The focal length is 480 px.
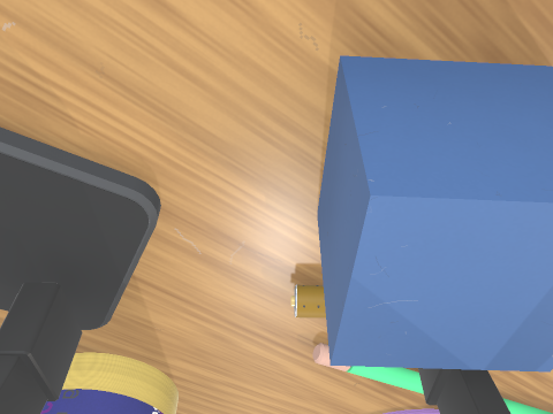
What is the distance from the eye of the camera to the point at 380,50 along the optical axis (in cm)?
10.6

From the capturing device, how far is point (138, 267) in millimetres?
154

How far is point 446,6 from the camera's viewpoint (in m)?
0.100

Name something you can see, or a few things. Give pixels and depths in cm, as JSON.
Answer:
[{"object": "cube", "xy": [470, 215], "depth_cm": 7.4}]

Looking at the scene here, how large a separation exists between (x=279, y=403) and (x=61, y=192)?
14.1cm

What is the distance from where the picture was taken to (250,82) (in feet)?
0.365

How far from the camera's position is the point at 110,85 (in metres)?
0.112

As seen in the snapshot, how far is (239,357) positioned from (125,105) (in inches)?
4.48

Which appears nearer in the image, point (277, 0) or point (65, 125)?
point (277, 0)

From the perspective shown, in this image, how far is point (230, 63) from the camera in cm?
10.8

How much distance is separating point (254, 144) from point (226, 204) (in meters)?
0.022

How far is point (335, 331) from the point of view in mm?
98

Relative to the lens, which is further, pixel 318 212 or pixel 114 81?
pixel 318 212

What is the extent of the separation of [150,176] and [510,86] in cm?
8.9

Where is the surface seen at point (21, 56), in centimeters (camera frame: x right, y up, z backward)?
(-5.7, 3.3, -10.7)

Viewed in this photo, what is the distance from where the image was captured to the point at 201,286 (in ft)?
0.528

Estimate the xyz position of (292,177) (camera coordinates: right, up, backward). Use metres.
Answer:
(0.004, 0.008, -0.130)
